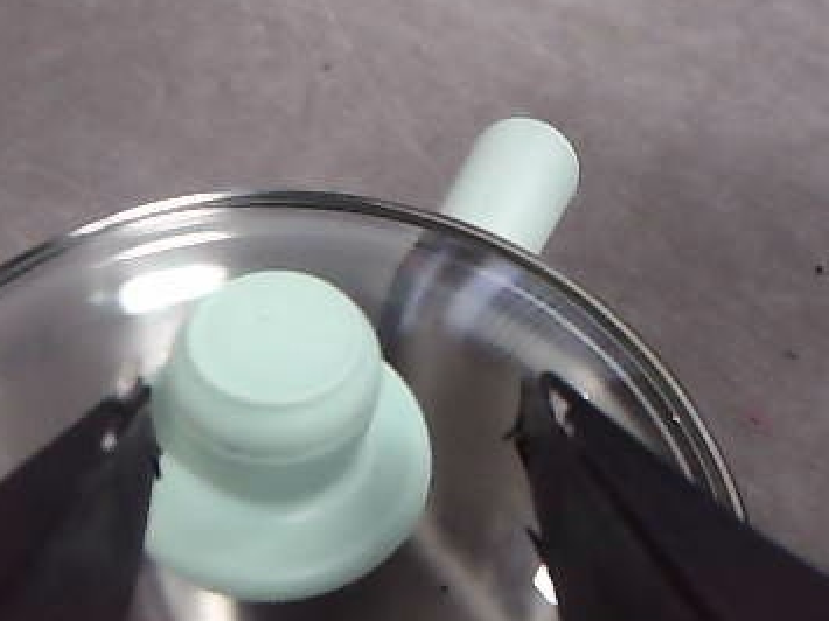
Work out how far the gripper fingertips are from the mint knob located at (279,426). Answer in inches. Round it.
Distance from the claw tips to the mint knob located at (279,426) is estimated at 1 in.
